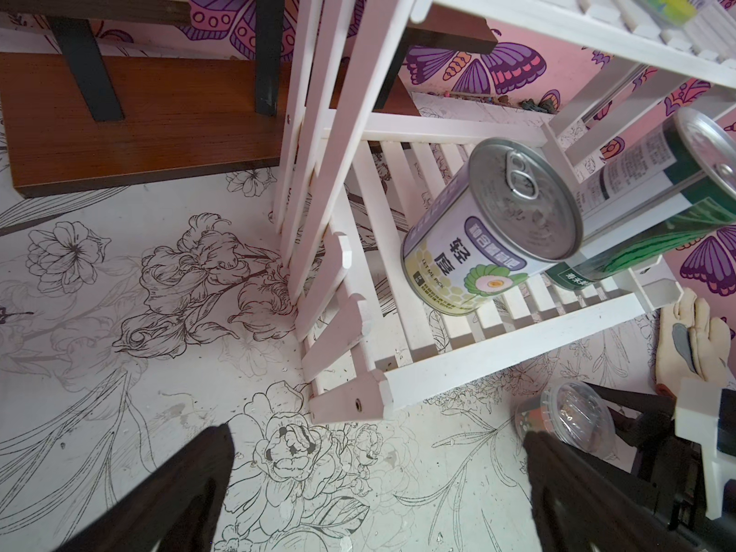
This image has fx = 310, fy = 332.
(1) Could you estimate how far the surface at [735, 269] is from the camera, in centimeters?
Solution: 54.0 centimeters
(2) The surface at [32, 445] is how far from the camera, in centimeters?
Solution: 22.2 centimeters
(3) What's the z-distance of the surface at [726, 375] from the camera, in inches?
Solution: 19.2 inches
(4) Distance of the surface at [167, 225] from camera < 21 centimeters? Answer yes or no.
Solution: no
